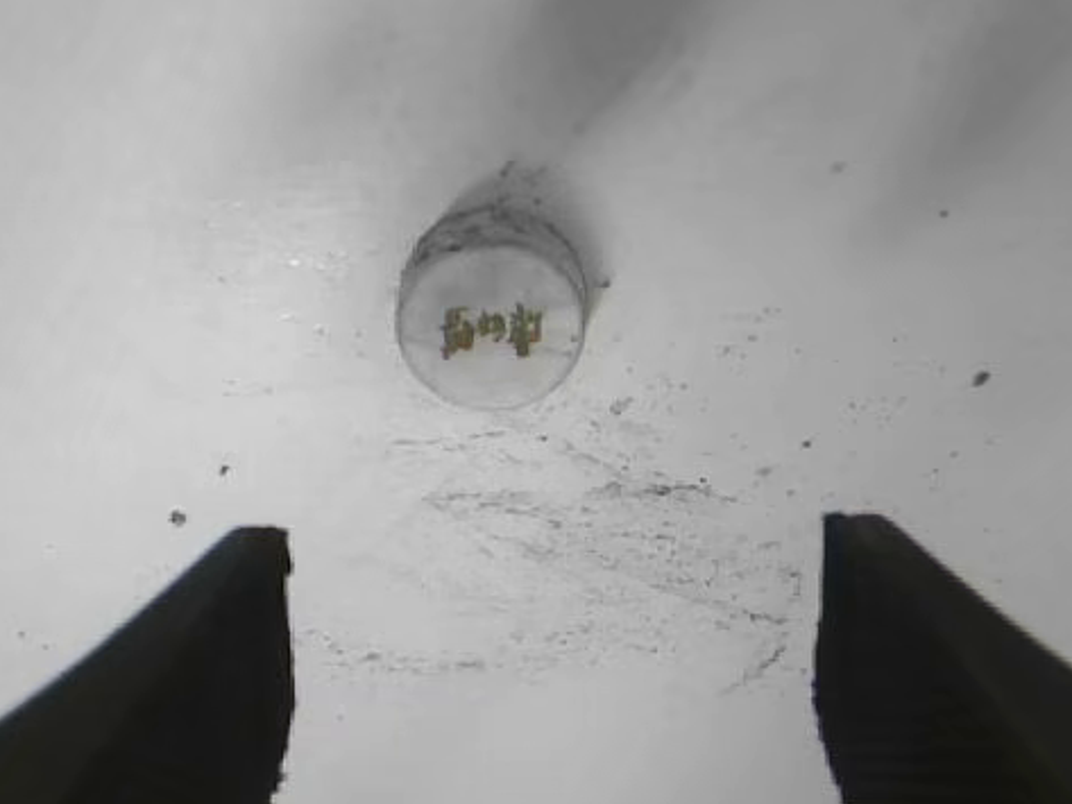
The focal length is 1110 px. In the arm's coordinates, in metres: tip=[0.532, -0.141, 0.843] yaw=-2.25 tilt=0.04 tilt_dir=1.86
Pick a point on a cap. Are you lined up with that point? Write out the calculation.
Cap: at (492, 311)
Where the gripper would land: (563, 376)
Offset right in the picture ≈ -0.010 m
Offset up in the picture ≈ 0.011 m
Picture right, in the arm's axes = (cos(yaw), sin(yaw)) = (cos(-2.25), sin(-2.25)) = (-0.628, -0.778)
Picture up, in the arm's axes = (-sin(yaw), cos(yaw)) = (0.778, -0.628)
Move = offset right × picture right + offset up × picture up = -0.010 × (-0.628, -0.778) + 0.011 × (0.778, -0.628) = (0.015, 0.001) m
Goal = tip + move = (0.532, -0.141) + (0.015, 0.001) = (0.547, -0.140) m
Length of the move = √(0.015² + 0.001²) = 0.015 m
Lined up (within 0.02 m)? 0.015 < 0.02, so yes
